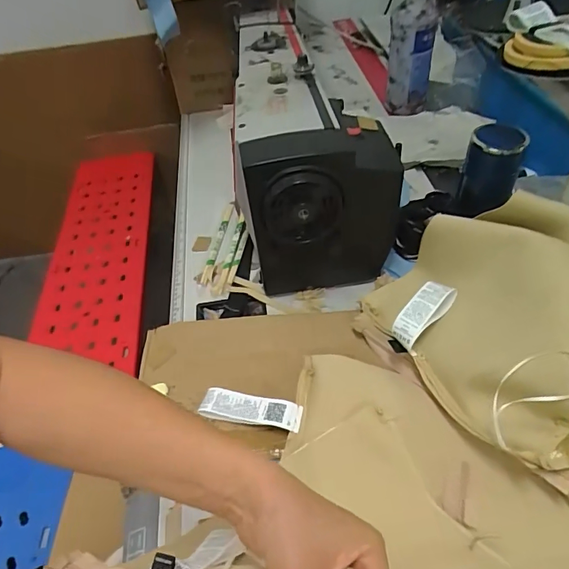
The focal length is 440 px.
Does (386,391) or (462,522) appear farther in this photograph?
(386,391)

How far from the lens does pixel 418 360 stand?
496mm

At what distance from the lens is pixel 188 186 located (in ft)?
4.353

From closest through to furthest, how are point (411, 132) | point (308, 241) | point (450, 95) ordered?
point (308, 241) < point (411, 132) < point (450, 95)

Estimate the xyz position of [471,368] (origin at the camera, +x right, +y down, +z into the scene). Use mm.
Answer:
(188, 85, 447)

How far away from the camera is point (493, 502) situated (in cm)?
41.3

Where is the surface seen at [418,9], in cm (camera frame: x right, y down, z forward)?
(25.8, -53.0, 85.9)

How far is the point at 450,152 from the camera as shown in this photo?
864 mm

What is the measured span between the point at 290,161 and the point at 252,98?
169 mm

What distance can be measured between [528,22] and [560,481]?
1.493 ft

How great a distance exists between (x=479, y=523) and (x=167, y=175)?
1.342 metres

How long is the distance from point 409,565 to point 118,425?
0.255 meters

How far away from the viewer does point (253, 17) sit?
0.833m

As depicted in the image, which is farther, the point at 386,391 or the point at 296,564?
the point at 386,391

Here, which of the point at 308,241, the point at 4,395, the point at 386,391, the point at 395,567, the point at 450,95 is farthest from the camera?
the point at 450,95

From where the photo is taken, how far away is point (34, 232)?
1792 millimetres

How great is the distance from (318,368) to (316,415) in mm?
61

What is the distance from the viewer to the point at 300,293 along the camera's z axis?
0.635 m

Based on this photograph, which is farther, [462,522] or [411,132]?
[411,132]

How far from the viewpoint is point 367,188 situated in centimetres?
51.0

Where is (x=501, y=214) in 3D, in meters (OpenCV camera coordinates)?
(0.244, -0.079, 0.501)

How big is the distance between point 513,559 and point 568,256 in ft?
0.934

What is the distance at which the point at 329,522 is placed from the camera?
0.859ft
